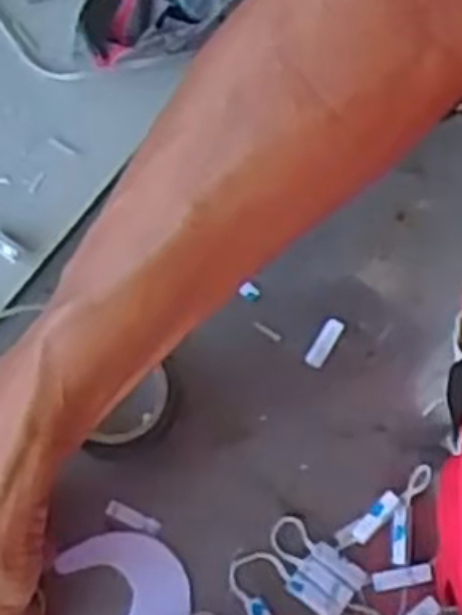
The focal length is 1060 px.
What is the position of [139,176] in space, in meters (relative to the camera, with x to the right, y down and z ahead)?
(-0.030, -0.043, 0.347)

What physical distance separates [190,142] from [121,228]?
3.9 centimetres

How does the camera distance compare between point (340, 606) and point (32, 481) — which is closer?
point (32, 481)

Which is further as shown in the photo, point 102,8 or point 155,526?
point 102,8

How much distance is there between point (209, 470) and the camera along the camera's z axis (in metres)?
0.498

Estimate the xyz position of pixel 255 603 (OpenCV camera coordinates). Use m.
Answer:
(0.011, 0.128, 0.477)

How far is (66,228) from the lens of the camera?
0.538 meters

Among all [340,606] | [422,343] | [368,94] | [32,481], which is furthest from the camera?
[422,343]

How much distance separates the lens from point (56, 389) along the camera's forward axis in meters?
0.365

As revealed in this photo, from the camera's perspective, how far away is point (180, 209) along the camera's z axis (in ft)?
1.103

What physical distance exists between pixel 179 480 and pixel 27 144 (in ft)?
0.616

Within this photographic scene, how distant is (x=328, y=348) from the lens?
0.517m

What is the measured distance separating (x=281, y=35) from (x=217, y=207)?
0.059 m

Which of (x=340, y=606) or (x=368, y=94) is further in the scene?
(x=340, y=606)

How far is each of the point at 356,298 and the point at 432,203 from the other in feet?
0.217

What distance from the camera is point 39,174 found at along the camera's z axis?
0.543 m

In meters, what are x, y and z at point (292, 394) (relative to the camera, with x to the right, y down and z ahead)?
(0.029, 0.041, 0.511)

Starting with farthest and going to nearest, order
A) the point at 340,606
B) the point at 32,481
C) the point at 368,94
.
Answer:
the point at 340,606 > the point at 32,481 > the point at 368,94

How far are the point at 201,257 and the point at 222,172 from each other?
1.29 inches

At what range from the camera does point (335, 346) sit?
0.517 metres

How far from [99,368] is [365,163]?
0.114 m

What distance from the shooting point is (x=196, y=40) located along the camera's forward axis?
54.9 centimetres

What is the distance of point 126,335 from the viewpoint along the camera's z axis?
36.0 cm
